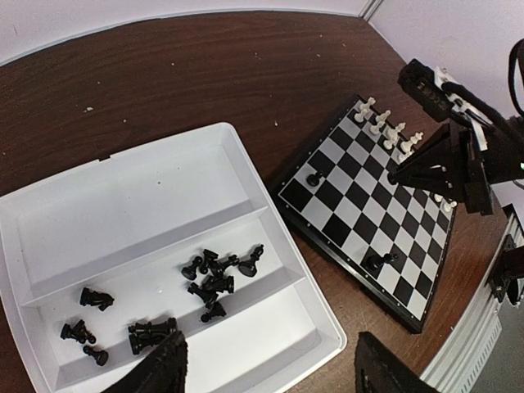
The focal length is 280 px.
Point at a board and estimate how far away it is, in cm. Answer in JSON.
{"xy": [357, 216], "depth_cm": 33.5}
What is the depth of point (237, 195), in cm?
30.6
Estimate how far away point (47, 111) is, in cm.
26.1
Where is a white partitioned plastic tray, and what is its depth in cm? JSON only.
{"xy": [113, 225], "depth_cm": 24.8}
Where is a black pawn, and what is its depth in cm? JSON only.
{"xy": [190, 270], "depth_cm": 25.1}
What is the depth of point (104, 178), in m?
0.26
